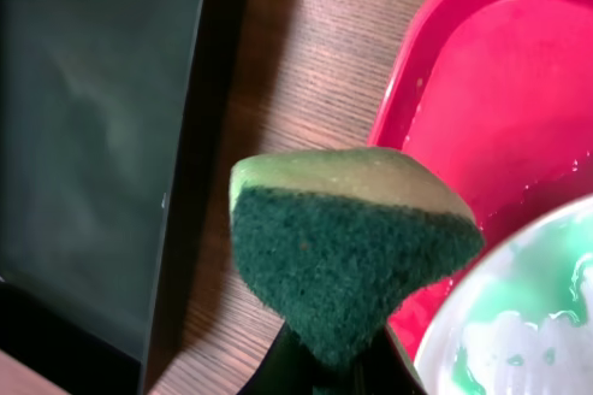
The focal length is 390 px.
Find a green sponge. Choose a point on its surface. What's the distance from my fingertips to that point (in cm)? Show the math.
Where the fingertips would meet: at (333, 317), depth ~ 9.5 cm
Green sponge: at (353, 228), depth ~ 6.4 cm
Forward = object depth - fingertip depth = 6.4 - 9.5 = -3.1 cm
Right of the fingertips ~ 0.4 cm
Down from the fingertips ~ -2.6 cm
Distance = sqrt(forward**2 + right**2 + down**2) = sqrt((-3.1)**2 + 0.4**2 + (-2.6)**2) = 4.1 cm
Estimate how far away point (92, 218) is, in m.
0.246
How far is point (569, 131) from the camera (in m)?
0.154
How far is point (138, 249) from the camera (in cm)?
23.9
